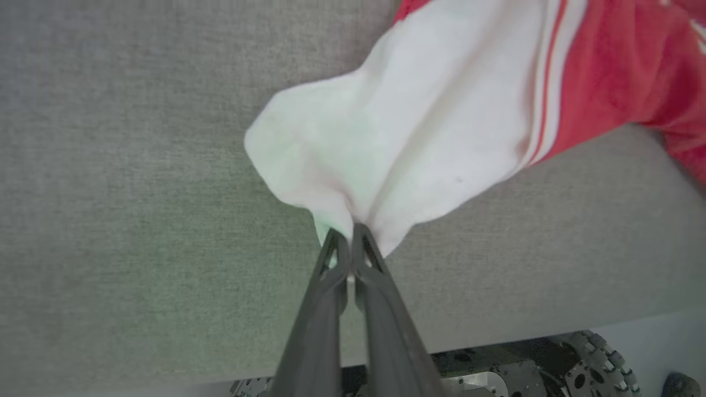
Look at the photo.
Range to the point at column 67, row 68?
8.4 cm

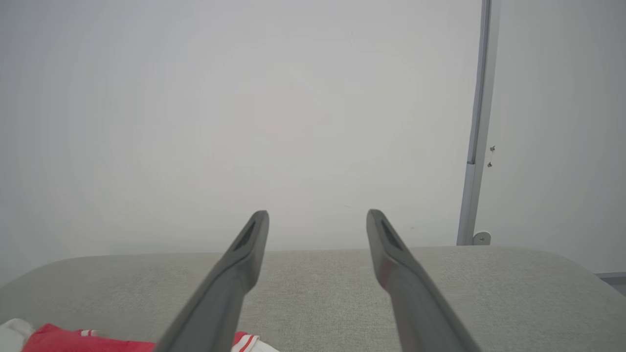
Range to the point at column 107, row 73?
51.9 cm

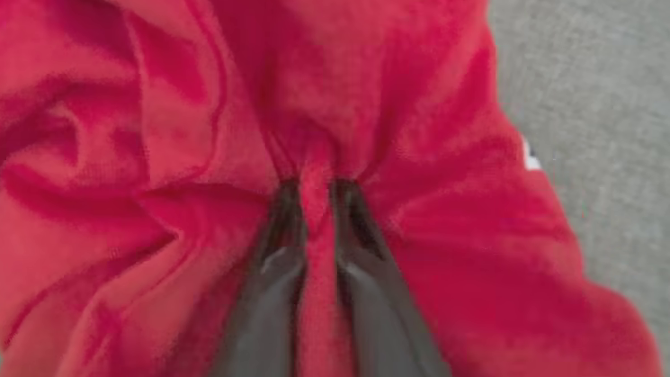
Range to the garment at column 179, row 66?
9.1 cm

